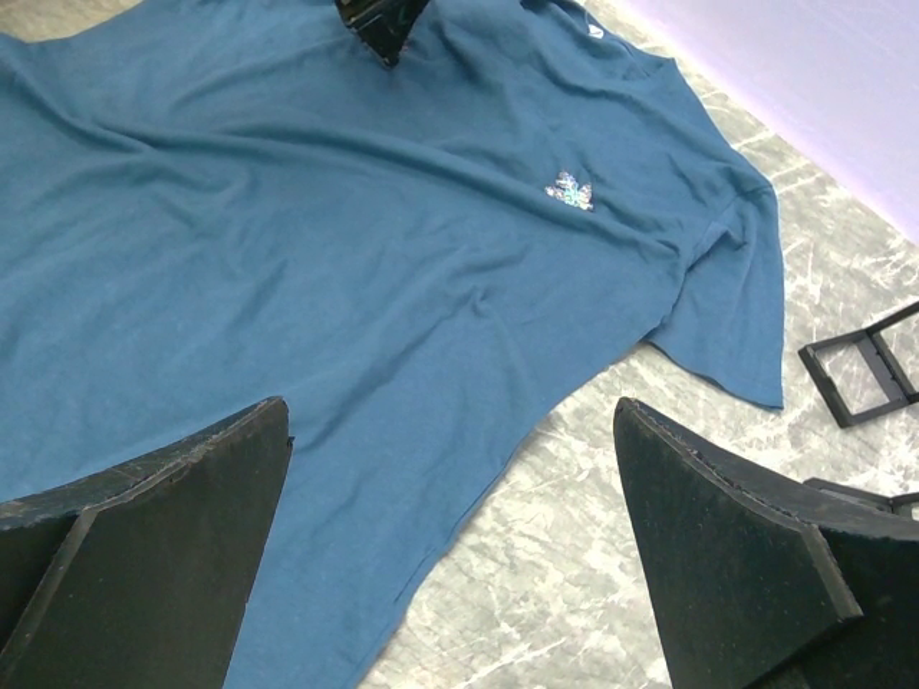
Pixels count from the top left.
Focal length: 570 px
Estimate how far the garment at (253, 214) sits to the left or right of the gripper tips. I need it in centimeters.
15 left
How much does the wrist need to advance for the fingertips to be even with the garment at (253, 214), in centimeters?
24
